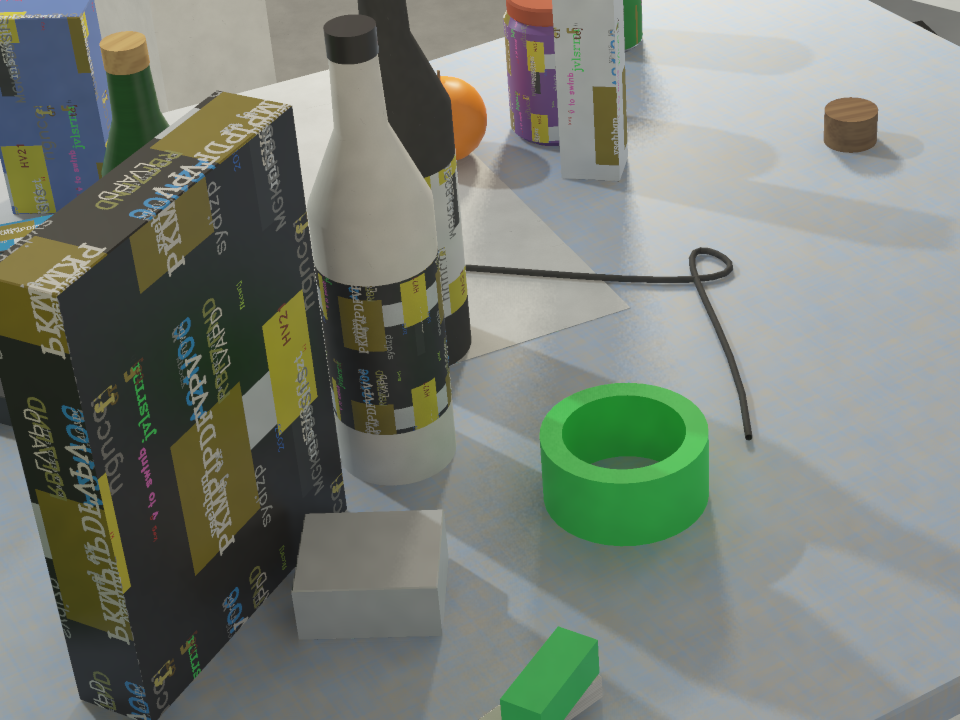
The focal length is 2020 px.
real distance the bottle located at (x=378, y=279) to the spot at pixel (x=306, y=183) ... 43.7 cm
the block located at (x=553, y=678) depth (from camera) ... 106.6 cm
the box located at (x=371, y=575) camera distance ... 115.2 cm
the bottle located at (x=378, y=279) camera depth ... 119.4 cm
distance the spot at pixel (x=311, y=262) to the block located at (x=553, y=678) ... 27.8 cm
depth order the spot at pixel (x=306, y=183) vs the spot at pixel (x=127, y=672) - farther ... the spot at pixel (x=306, y=183)
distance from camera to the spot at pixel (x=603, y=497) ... 119.8 cm
